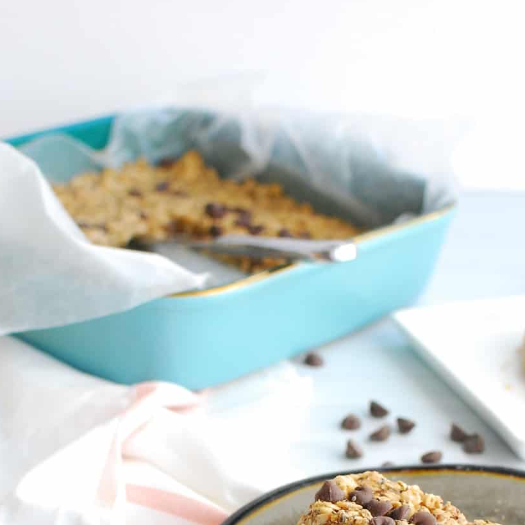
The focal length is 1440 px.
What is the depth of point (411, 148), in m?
1.02
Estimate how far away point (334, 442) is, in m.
0.87
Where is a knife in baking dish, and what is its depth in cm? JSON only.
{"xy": [258, 247], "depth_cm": 92.2}
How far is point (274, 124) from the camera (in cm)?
108.3
